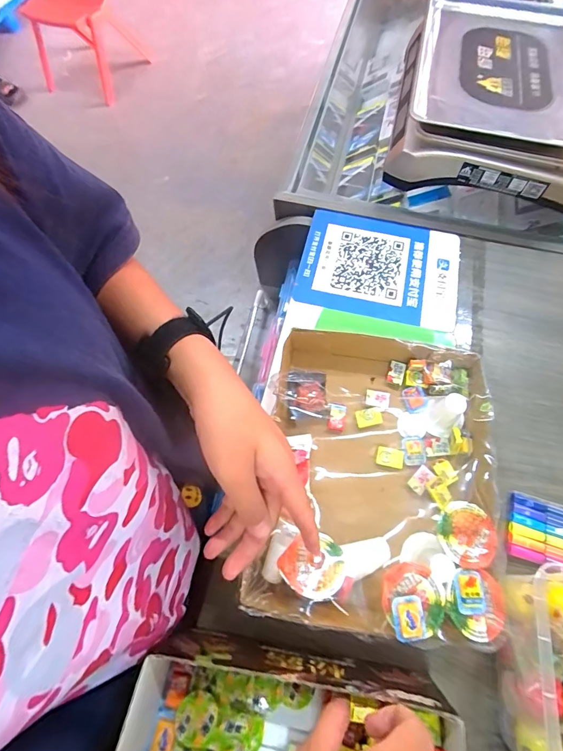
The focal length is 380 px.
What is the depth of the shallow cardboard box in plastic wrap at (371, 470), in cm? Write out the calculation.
Opposite edges: (371, 335), (371, 636)
True size ≈ 27.9 cm
Size in pixels = 636 - 335 = 301 px
Depth = focal length · true size / size in pixels = 380 · 27.9 / 301 = 35.2 cm
